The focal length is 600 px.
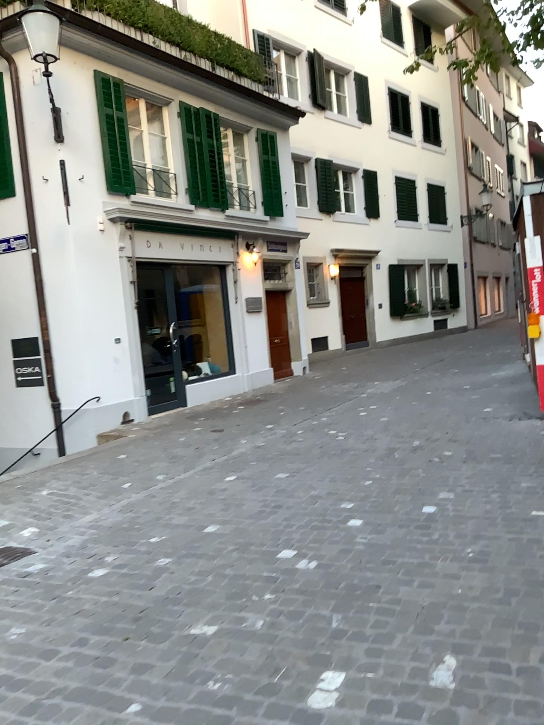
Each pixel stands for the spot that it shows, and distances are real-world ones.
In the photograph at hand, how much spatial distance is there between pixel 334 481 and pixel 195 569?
171cm

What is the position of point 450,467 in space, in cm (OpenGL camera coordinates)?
(144, -90, -482)

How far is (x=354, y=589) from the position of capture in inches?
117

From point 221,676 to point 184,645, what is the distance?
1.06 feet

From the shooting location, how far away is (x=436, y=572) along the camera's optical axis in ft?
10.0

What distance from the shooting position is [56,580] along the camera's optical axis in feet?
11.7

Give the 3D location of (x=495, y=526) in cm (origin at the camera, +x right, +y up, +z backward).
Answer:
(133, -102, -356)

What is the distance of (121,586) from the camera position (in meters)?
3.35

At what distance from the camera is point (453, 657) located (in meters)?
2.30

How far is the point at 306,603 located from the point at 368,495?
5.39 feet

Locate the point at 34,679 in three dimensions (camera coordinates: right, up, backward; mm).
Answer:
(-973, -1337, -2482)

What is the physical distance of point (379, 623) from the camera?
261 centimetres

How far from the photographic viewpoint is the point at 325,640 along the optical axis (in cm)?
252

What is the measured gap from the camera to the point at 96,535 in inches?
172

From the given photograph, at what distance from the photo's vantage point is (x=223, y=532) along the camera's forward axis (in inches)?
161
